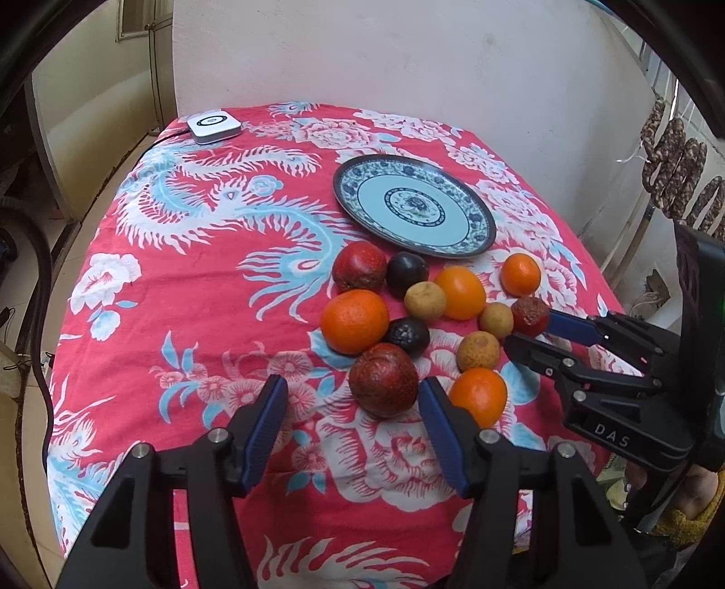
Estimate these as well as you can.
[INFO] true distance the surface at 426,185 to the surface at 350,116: 23 cm
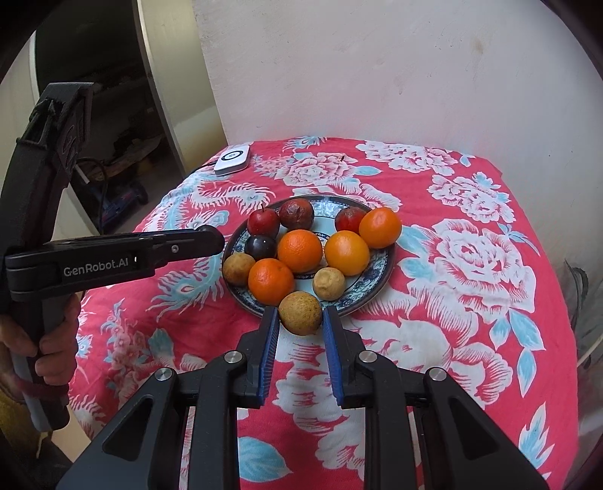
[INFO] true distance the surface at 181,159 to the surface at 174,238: 150 cm
